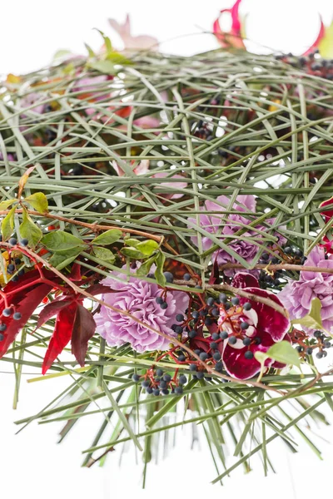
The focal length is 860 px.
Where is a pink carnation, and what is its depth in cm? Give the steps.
Position in the image: (141, 311)
Edge pixels: (96, 313), (183, 313)
Size in pixels = 183 - 96 = 87 px
Real size ≈ 6.3 cm
Depth = focal length × real size / size in pixels = 860 × 6.3 / 87 = 62.3 cm
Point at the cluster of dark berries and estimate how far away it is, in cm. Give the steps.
Position in the image: (161, 382)
Edge pixels: (131, 378), (185, 384)
Size in pixels = √((185 - 131)² + (384 - 378)²) = 54 px
Real size ≈ 3.9 cm
Depth = focal length × real size / size in pixels = 860 × 3.9 / 54 = 62.1 cm
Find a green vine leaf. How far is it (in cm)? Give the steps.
Position in the image: (62, 241)
Edge pixels: (42, 239), (85, 244)
Size in pixels = √((85 - 42)² + (244 - 239)²) = 43 px
Real size ≈ 3.0 cm
Depth = focal length × real size / size in pixels = 860 × 3.0 / 43 = 60.0 cm
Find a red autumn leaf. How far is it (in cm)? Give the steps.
Position in the image: (60, 334)
Edge pixels: (43, 373), (74, 302)
Size in pixels = √((74 - 43)² + (373 - 302)²) = 77 px
Real size ≈ 5.7 cm
Depth = focal length × real size / size in pixels = 860 × 5.7 / 77 = 63.7 cm
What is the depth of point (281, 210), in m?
0.637
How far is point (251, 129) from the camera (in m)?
0.720
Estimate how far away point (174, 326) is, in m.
0.631
